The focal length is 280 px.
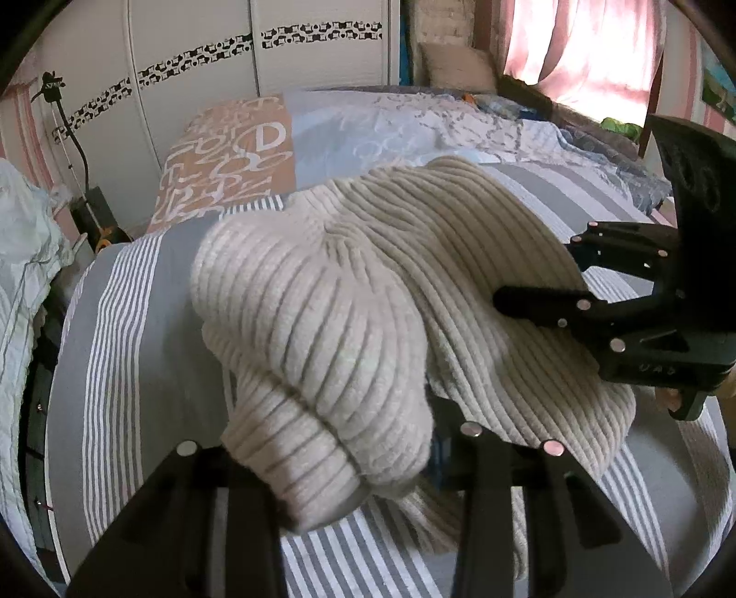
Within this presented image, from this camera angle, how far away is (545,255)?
127 millimetres

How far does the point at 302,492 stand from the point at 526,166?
0.604 m

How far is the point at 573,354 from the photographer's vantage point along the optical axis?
115 millimetres

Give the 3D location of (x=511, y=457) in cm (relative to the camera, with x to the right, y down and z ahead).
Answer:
(4.2, 4.5, 6.6)

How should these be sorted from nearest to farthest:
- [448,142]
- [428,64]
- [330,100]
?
[448,142] < [330,100] < [428,64]

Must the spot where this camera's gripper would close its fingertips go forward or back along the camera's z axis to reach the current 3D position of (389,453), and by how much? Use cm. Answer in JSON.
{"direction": "back", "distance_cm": 6.0}

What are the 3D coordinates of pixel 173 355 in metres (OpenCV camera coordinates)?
(-0.163, 0.044, 0.193)

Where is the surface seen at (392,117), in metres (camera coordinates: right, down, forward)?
(0.091, -0.711, 0.919)

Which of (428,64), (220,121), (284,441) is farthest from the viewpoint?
(428,64)

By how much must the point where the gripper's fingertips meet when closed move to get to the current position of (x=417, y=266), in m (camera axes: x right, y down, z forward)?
(0.023, -0.052, 0.002)

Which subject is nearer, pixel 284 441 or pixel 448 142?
pixel 284 441

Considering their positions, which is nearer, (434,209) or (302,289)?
(302,289)

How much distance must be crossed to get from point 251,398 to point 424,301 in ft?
0.269

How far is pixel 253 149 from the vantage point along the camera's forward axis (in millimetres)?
887

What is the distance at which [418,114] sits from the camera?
0.964 m

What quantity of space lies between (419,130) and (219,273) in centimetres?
103.3

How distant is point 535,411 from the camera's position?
0.108 m

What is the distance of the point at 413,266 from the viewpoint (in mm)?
130

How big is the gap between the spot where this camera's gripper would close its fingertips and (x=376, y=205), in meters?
0.090

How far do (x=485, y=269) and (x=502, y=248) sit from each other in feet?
0.049

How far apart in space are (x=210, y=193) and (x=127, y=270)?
627 millimetres

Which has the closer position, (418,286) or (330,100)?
(418,286)

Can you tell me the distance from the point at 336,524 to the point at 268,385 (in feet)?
0.377

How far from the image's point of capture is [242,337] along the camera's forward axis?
0.241 ft

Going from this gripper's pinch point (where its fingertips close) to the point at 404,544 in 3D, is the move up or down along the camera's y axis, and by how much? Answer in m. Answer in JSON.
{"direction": "down", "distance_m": 0.101}

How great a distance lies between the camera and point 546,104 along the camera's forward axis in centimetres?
138.1

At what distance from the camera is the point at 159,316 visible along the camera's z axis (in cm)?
21.9
